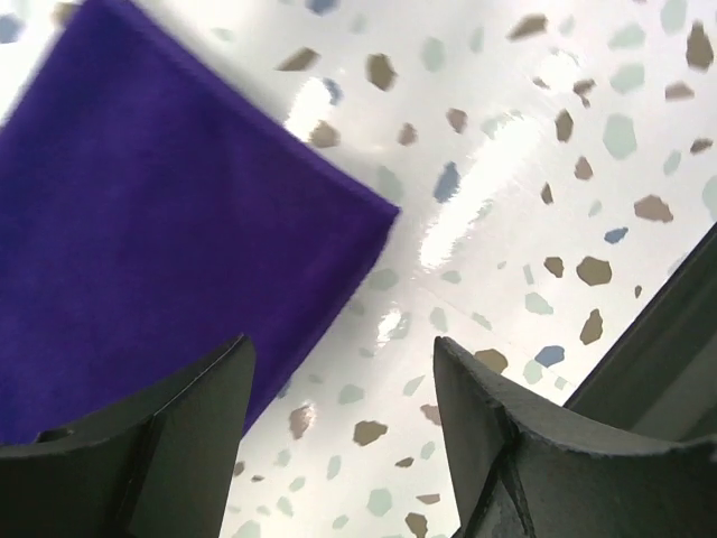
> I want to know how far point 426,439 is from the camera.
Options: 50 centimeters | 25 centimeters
25 centimeters
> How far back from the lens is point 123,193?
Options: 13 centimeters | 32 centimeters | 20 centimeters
20 centimeters
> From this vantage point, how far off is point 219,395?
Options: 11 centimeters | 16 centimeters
11 centimeters
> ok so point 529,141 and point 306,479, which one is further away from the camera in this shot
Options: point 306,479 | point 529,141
point 306,479
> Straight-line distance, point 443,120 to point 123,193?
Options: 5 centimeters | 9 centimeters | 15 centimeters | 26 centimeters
15 centimeters
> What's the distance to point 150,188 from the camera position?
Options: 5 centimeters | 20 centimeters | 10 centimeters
20 centimeters
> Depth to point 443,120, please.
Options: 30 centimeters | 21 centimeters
21 centimeters
